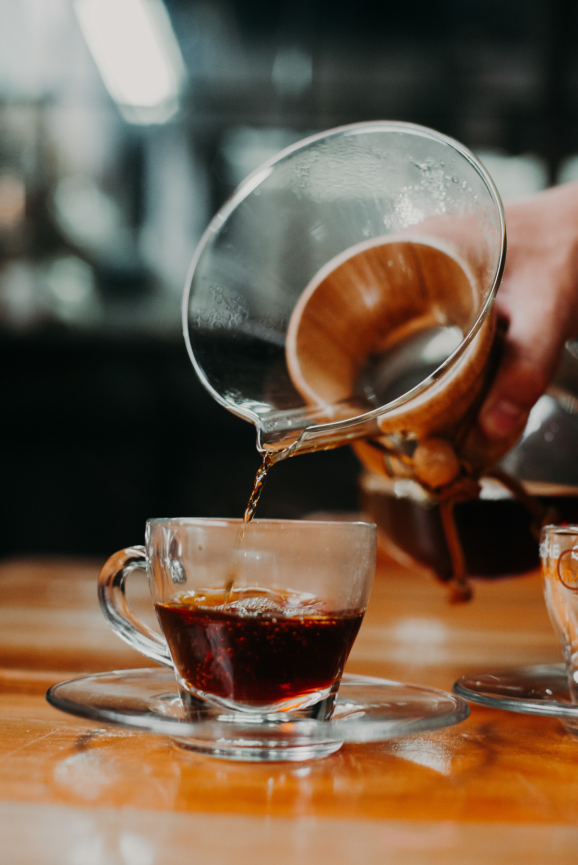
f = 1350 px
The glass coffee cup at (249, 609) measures 0.087m across.
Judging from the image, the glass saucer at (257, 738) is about 0.134m long.
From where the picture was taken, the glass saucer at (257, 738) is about 0.412m away.
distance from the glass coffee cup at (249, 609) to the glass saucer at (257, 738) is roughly 0.045m
